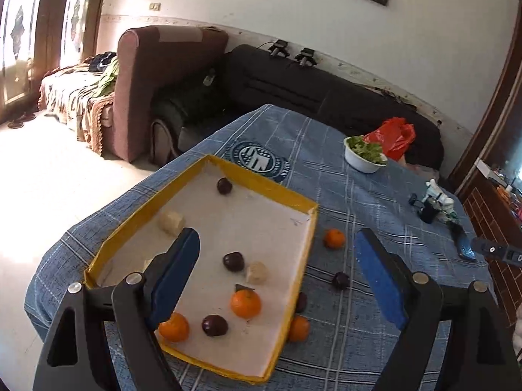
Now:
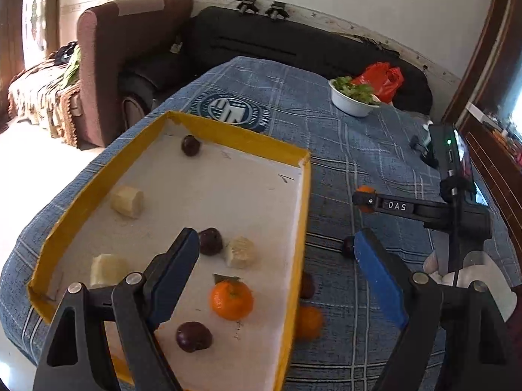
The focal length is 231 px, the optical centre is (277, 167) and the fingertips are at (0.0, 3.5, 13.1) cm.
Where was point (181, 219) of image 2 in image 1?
[213, 242]
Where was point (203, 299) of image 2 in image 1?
[225, 301]
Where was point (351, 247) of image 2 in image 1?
[339, 280]
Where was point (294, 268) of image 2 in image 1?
[294, 289]
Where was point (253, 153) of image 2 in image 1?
[272, 198]
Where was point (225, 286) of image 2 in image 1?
[242, 293]
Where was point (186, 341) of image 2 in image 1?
[209, 328]
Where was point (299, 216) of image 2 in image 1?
[303, 252]
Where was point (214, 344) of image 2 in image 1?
[228, 334]
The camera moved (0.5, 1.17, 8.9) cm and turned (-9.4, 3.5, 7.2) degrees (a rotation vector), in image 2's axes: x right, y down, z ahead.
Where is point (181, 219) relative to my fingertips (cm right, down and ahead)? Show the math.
Same point in image 1: (213, 242)
Lens distortion: too large to triangulate
Depth by eye ~ 23.7 cm
Right of the camera ~ -10.7 cm
Down from the camera ~ 5.7 cm
From the fingertips = (right, down, depth) - fingertips = (-10.7, 5.7, 23.7) - (0.0, 3.5, 13.1) = (-10.7, 2.2, 10.6) cm
Would closing now pinch that exact spot? no
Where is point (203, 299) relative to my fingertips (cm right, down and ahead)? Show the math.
Same point in image 1: (225, 301)
Lens distortion: too large to triangulate
Depth by eye ~ 17.8 cm
Right of the camera ~ -6.8 cm
Down from the camera ~ 12.1 cm
From the fingertips = (right, down, depth) - fingertips = (-6.8, 12.1, 17.8) - (0.0, 3.5, 13.1) = (-6.8, 8.6, 4.7) cm
Would closing now pinch that exact spot? no
